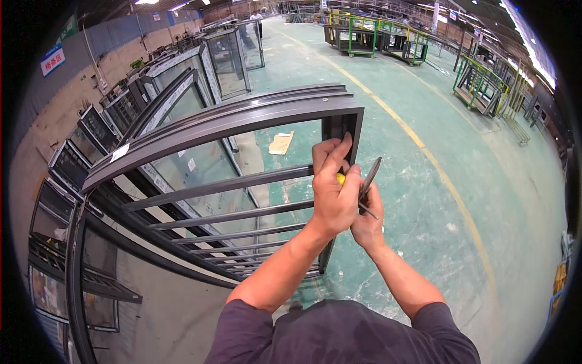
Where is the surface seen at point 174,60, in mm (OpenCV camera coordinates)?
(-905, -978, 927)

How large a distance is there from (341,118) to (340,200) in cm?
12.8

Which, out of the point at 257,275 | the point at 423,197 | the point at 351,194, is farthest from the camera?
the point at 423,197

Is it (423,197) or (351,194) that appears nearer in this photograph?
(351,194)

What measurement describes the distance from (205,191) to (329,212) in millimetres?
261

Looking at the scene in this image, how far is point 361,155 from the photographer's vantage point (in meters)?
1.82

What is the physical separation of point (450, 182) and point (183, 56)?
2.96 meters

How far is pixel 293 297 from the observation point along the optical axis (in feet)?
4.11

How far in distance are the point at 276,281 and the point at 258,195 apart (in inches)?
56.51

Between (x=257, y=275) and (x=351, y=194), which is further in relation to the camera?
(x=257, y=275)

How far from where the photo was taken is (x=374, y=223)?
13.17 inches

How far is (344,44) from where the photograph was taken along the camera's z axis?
340.8 cm

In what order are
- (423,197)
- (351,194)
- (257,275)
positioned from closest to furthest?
(351,194) < (257,275) < (423,197)

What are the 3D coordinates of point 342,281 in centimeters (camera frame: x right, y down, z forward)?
(37.5, 70.9, 129.5)

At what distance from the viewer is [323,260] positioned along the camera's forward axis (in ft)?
3.76

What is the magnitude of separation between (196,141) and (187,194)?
181 mm

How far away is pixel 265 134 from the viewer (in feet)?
7.30

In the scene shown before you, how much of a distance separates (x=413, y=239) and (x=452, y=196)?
0.83m

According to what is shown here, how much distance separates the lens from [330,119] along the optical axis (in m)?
0.28

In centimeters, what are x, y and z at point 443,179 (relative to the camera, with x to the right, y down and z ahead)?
(174.5, -13.0, 166.7)

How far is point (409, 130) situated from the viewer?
193.8cm

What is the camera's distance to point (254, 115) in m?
0.23
